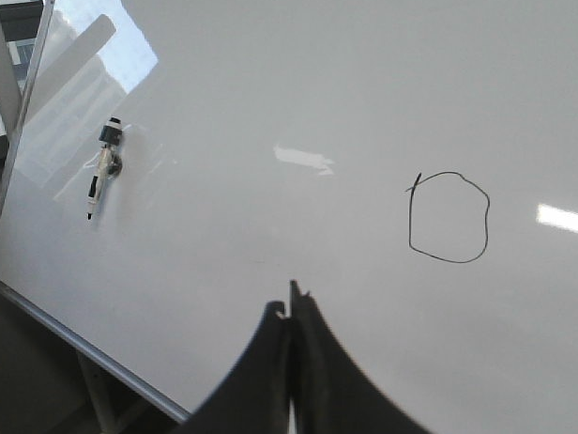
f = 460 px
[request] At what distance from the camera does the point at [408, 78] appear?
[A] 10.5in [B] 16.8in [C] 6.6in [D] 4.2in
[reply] B
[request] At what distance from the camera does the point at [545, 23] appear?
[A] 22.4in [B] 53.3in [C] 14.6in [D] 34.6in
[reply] C
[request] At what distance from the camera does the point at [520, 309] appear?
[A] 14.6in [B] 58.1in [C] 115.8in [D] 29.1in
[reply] A
